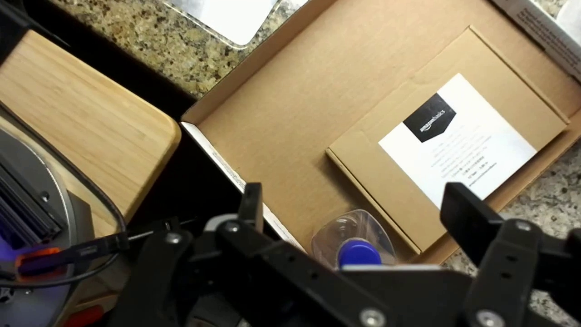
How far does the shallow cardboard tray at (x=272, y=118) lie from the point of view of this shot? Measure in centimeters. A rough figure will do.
The depth is 43 cm.

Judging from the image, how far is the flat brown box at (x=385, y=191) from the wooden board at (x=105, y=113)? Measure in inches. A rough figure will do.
That's roughly 12 in.

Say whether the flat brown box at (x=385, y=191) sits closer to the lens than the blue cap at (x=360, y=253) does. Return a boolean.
False

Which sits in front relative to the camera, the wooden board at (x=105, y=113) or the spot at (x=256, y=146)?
The nearer one is the wooden board at (x=105, y=113).

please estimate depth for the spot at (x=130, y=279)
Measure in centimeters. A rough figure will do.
Around 9 cm.

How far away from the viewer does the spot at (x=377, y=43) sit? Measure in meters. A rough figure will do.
About 0.43 m from the camera.

